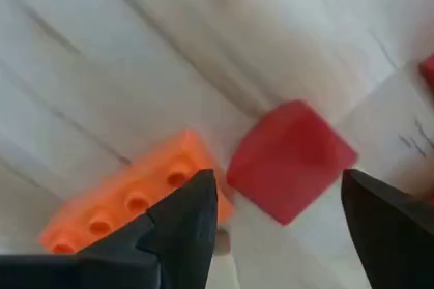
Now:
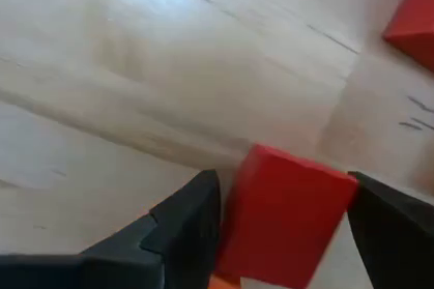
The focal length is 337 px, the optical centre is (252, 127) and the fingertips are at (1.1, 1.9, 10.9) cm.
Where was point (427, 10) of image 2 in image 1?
out of view
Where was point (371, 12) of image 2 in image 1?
[418, 42]
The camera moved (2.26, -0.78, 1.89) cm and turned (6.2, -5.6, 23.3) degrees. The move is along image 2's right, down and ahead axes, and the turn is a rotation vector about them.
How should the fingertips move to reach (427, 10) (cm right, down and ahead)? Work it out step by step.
Same point in image 1: out of view, so can't triangulate
Depth by eye ≈ 8.9 cm
Right of the camera = (x - centre x) × depth / focal length = (427 - 252) × 8.9 / 337 = 4.6 cm
Down from the camera = (y - centre y) × depth / focal length = (10 - 127) × 8.9 / 337 = -3.1 cm
From the fingertips = (right, down, depth) - fingertips = (4.6, -3.1, 8.9) - (1.1, 1.9, 10.9) = (3.5, -5.0, -2.0) cm
Between the fingers? no
